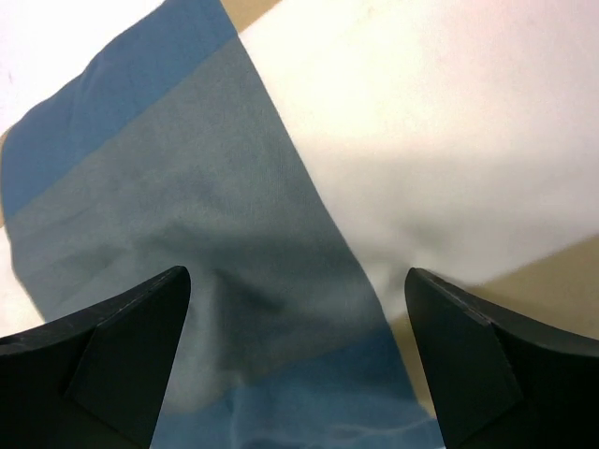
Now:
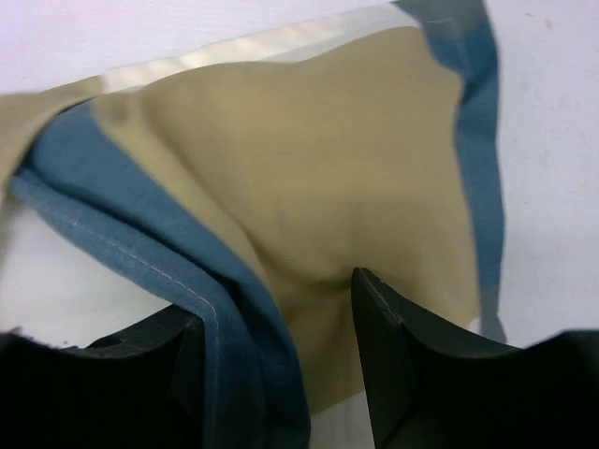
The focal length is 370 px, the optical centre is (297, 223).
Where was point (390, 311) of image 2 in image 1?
on the gripper
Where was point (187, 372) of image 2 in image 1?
on the gripper
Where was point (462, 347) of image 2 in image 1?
on the gripper
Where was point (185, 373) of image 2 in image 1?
on the gripper
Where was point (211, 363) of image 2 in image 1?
on the gripper
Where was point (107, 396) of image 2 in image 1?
on the gripper
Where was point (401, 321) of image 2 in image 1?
on the gripper
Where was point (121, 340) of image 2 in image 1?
on the gripper
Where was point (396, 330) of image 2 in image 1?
on the gripper
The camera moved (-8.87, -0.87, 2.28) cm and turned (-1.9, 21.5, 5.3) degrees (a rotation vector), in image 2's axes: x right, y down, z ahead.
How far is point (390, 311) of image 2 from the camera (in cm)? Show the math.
In image 1: it moves with the camera, so can't triangulate
Estimated depth ≈ 9.4 cm
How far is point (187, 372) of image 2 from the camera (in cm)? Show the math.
In image 1: it moves with the camera, so can't triangulate
Estimated depth ≈ 8.0 cm
